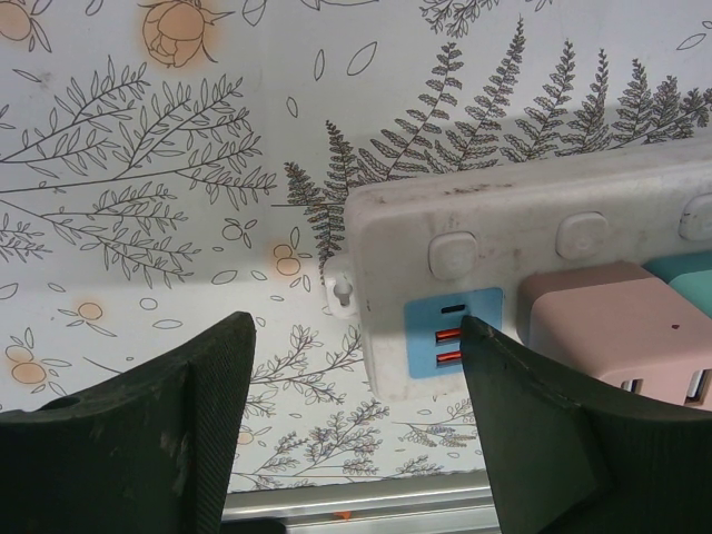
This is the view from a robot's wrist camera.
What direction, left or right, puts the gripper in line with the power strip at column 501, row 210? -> right
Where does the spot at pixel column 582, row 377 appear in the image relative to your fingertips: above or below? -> below
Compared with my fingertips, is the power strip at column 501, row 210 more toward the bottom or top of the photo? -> top
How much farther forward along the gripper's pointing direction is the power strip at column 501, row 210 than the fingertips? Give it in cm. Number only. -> 1.6
